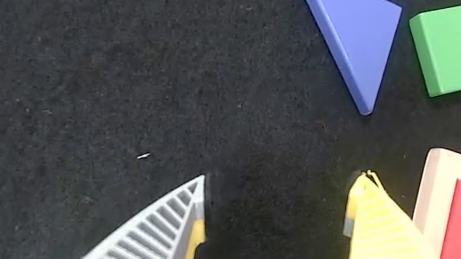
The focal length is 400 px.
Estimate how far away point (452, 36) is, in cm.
16.8
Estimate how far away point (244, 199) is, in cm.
15.2
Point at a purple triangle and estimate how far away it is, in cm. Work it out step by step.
Pixel: (354, 35)
Endpoints: (324, 42), (400, 6)
Apparent span = √((400 - 324)² + (42 - 6)²) = 84 px
Real span ≈ 3.6 cm
Distance from the camera = focal length × real span / apparent span = 400 × 3.6 / 84 = 17.1 cm
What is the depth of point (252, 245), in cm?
15.0
